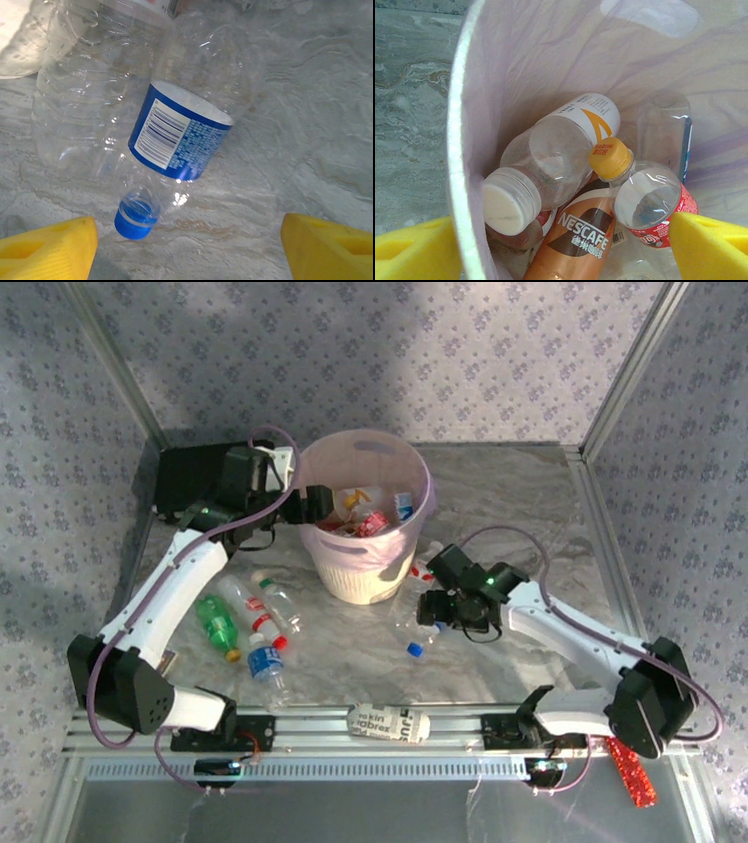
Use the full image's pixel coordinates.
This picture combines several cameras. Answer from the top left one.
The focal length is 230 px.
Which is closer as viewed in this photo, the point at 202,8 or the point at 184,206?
the point at 202,8

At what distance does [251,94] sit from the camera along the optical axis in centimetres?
16.6

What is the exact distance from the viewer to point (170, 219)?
0.200 metres

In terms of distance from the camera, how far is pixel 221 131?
0.134 meters

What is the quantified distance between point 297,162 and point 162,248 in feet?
0.460

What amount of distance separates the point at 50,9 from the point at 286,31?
0.155 metres

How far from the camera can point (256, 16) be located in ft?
0.509

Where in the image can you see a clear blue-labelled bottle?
(180, 140)

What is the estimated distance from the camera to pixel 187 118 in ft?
0.407

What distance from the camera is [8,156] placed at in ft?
0.719

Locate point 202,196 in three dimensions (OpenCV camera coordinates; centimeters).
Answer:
(1.3, 4.7, 19.0)

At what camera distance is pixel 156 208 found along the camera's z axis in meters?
0.178

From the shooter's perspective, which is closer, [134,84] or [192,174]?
[192,174]

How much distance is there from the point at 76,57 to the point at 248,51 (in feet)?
0.438

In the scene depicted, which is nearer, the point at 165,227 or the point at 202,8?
the point at 202,8

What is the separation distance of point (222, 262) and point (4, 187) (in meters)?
0.226

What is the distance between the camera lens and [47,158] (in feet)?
0.692

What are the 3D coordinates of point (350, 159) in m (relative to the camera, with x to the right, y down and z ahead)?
(0.119, 0.014, 0.163)
